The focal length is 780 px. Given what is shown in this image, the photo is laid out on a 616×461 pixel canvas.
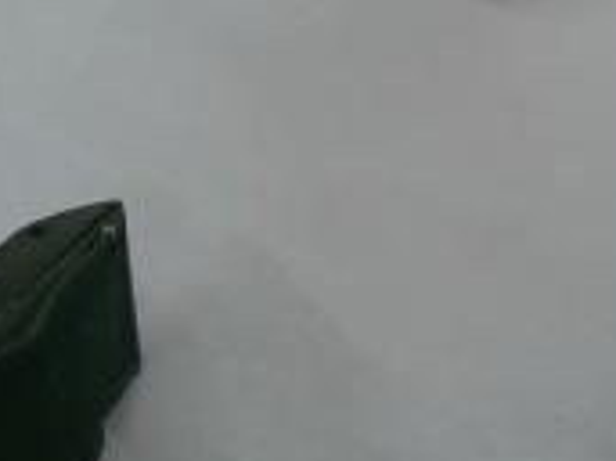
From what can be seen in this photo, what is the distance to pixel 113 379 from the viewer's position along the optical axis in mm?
92

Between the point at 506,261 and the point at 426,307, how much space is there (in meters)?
0.013

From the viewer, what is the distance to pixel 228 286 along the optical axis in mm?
106

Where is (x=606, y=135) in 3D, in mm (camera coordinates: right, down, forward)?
(44, -14, 111)

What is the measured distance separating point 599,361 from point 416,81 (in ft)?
0.162

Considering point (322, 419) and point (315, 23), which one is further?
point (315, 23)

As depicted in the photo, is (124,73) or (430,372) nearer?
(430,372)

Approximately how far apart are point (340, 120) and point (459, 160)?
0.061ft

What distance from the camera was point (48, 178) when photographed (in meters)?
0.115

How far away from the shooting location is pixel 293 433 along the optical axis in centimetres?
9.6

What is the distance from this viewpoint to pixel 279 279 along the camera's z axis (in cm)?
10.6

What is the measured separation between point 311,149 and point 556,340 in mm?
43

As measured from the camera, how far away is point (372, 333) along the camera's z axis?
101mm

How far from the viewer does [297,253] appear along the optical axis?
0.107m

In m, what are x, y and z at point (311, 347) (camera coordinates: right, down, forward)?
(0.001, 0.015, 0.101)

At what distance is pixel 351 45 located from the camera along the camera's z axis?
0.122 m

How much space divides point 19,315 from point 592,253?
0.071 m

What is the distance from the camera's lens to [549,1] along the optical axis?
123 mm

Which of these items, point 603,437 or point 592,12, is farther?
point 592,12

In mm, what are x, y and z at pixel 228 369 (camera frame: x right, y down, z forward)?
(-10, 17, 101)

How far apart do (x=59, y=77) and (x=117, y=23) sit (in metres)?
0.013
